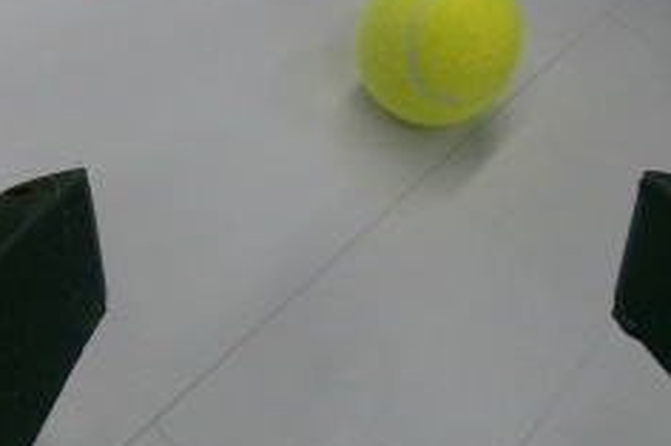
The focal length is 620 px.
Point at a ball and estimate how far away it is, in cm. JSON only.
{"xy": [442, 41], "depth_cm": 22.5}
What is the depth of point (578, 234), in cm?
25.2
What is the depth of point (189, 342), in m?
0.210
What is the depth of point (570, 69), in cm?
30.4
